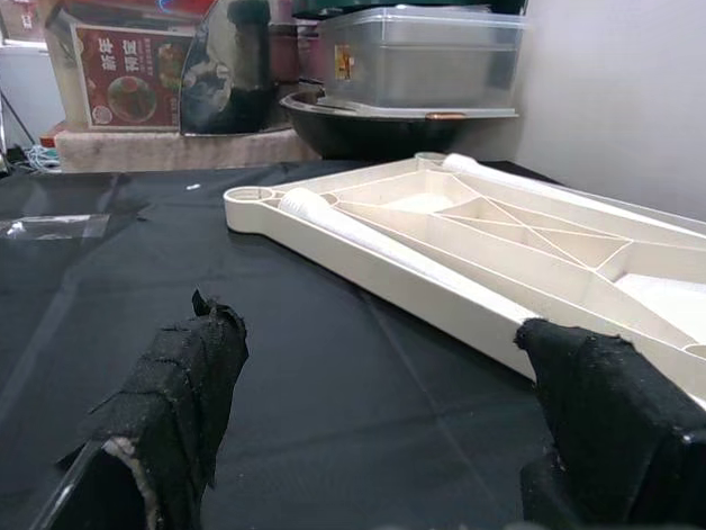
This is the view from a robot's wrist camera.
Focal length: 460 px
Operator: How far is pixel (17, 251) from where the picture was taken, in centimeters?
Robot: Approximately 41.3 centimeters.
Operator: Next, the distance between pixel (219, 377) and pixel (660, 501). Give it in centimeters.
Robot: The distance is about 7.4 centimeters.
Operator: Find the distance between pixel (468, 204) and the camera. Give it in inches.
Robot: Pixel (468, 204) sits about 19.6 inches away.
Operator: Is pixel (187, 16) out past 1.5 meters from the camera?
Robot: no
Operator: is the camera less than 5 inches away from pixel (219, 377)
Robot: yes
